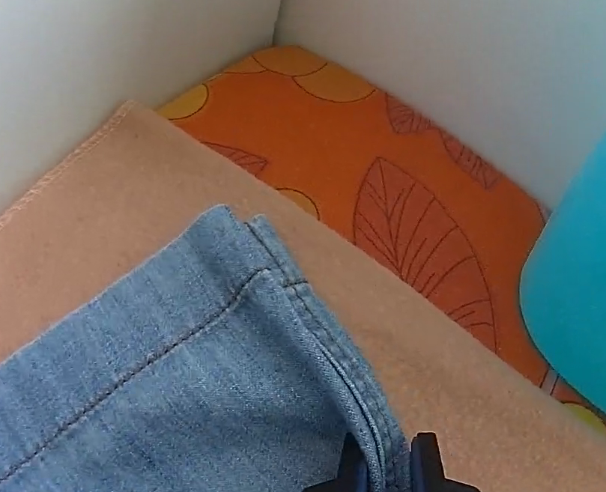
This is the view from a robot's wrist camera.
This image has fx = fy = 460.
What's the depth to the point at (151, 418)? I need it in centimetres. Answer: Maybe 11.4 cm.
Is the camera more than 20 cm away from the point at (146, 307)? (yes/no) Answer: No.
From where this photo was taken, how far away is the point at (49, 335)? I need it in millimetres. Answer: Somewhere near 123 mm.
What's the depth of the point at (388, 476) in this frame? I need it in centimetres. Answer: About 10.2 cm.
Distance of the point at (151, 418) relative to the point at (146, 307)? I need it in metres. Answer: 0.033 m or so.
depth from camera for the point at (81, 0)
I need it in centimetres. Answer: It's roughly 11.7 cm from the lens.
